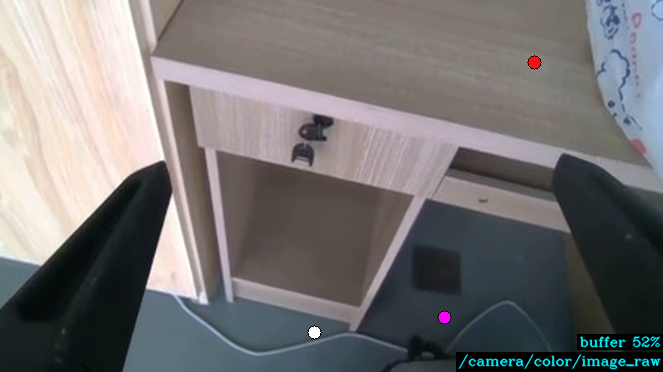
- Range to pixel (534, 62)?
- 53.9 cm
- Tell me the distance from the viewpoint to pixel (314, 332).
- 114.6 cm
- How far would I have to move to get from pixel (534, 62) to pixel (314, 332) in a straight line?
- 81.5 cm
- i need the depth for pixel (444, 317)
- 114.1 cm
